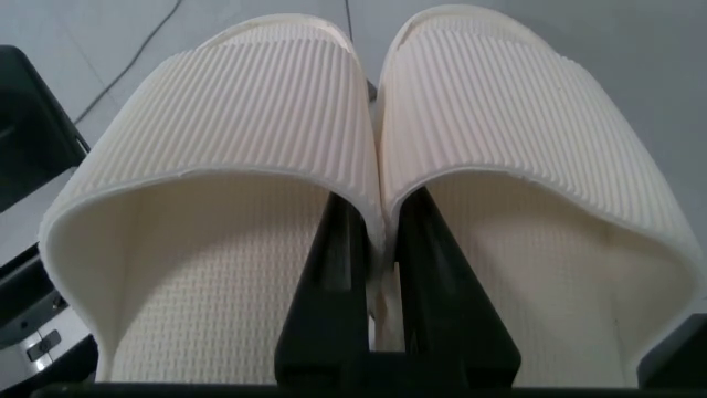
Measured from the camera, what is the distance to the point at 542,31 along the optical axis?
0.374 m

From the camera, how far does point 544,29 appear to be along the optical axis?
0.371 meters

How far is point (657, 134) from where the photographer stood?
0.306 meters

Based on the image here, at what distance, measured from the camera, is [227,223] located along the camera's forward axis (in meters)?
0.128

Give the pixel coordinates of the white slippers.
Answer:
[221, 144]
